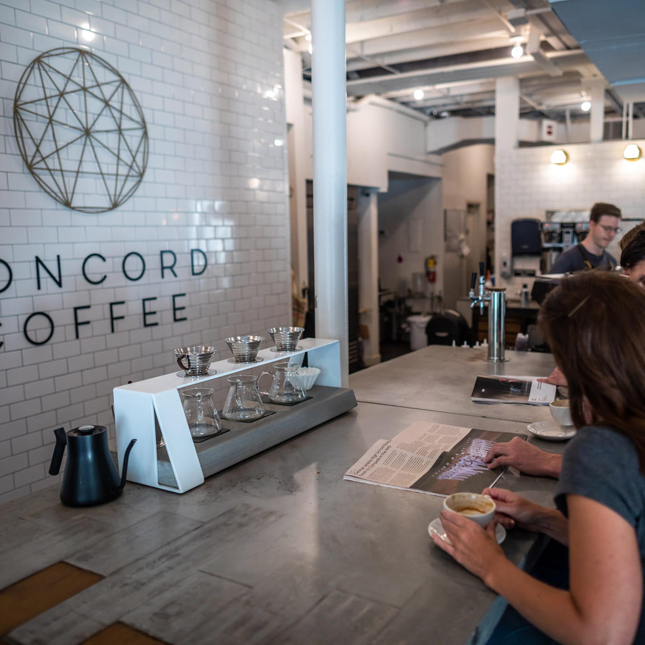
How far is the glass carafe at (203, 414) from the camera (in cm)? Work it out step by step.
Opposite edges: (195, 387), (207, 438)
Real size ≈ 17.0 cm
Apparent size = √((207 − 195)² + (438 − 387)²) = 52 px
Focal length ≈ 610 px
Depth = focal length × real size / apparent size = 610 × 17.0 / 52 = 199.4 cm
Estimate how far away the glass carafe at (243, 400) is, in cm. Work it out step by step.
Opposite edges: (243, 374), (243, 421)
Real size ≈ 16.6 cm
Apparent size = 421 − 374 = 47 px
Depth = focal length × real size / apparent size = 610 × 16.6 / 47 = 215.4 cm
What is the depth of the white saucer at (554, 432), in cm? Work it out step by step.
Opposite edges: (526, 428), (576, 432)
Real size ≈ 19.0 cm
Apparent size = √((576 − 526)² + (432 − 428)²) = 50 px
Depth = focal length × real size / apparent size = 610 × 19.0 / 50 = 231.8 cm
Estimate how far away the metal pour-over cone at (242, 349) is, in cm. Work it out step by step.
Opposite edges: (225, 340), (263, 340)
Real size ≈ 14.0 cm
Apparent size = 263 − 225 = 38 px
Depth = focal length × real size / apparent size = 610 × 14.0 / 38 = 224.7 cm
